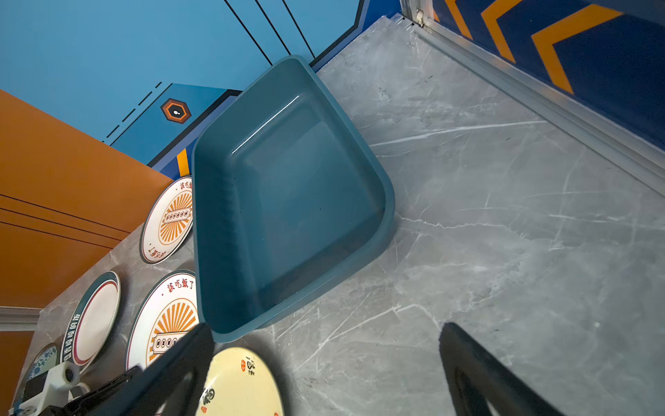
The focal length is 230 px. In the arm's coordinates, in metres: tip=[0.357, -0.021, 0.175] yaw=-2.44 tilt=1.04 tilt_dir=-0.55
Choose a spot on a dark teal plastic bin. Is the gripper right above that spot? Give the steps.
Dark teal plastic bin: at (294, 195)
Going straight down, the gripper lands at: (404, 332)
Error right in the picture ≈ -0.129 m
Error up in the picture ≈ 0.171 m
Picture right, in the arm's axes = (cos(yaw), sin(yaw)) = (cos(-2.44), sin(-2.44)) = (-0.764, -0.645)
Picture up, in the arm's axes = (-sin(yaw), cos(yaw)) = (0.645, -0.764)
Move = error right * picture right + error up * picture up = -0.129 * (-0.764, -0.645) + 0.171 * (0.645, -0.764) = (0.209, -0.047) m
Goal = tip + move = (0.357, -0.021) + (0.209, -0.047) = (0.566, -0.068) m
Distance to move = sqrt(0.209^2 + (-0.047)^2) = 0.214 m
Lined up (within 0.02 m)? 0.214 >= 0.02, so no
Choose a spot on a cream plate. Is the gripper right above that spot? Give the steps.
Cream plate: at (241, 390)
Going straight down, the gripper lands at: (404, 332)
Error right in the picture ≈ -0.200 m
Error up in the picture ≈ -0.055 m
Picture right, in the arm's axes = (cos(yaw), sin(yaw)) = (cos(-2.44), sin(-2.44)) = (-0.764, -0.645)
Picture up, in the arm's axes = (-sin(yaw), cos(yaw)) = (0.645, -0.764)
Move = error right * picture right + error up * picture up = -0.200 * (-0.764, -0.645) + (-0.055) * (0.645, -0.764) = (0.117, 0.171) m
Goal = tip + move = (0.357, -0.021) + (0.117, 0.171) = (0.474, 0.150) m
Distance to move = sqrt(0.117^2 + 0.171^2) = 0.207 m
Lined up (within 0.02 m)? 0.207 >= 0.02, so no
